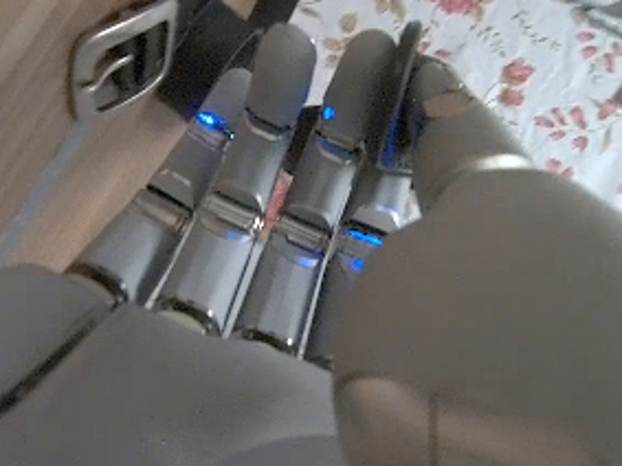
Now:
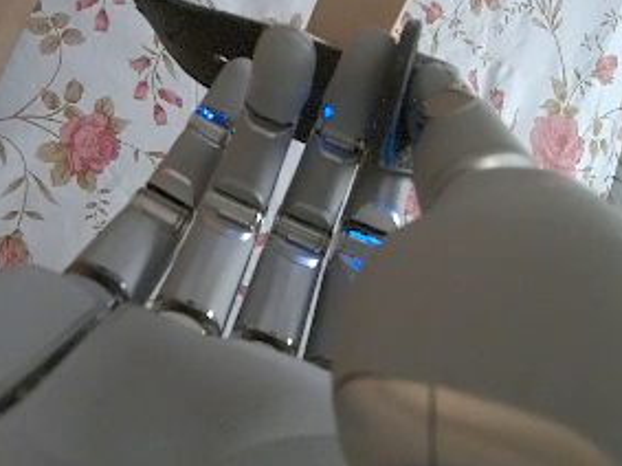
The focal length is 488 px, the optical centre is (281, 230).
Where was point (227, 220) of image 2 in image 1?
moved
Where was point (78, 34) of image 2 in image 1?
hidden
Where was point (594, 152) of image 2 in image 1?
out of view
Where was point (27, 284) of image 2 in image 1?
on the gripper
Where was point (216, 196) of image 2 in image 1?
moved
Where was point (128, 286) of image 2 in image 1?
on the gripper
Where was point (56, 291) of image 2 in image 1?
on the gripper
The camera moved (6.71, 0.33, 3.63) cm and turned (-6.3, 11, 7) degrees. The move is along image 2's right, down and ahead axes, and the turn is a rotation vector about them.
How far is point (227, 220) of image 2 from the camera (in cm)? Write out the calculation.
Match in image 1: it moved, so can't triangulate
Depth: about 12.0 cm
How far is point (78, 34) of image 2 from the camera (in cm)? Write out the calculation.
Match in image 1: hidden, so can't triangulate
Depth: about 49.5 cm
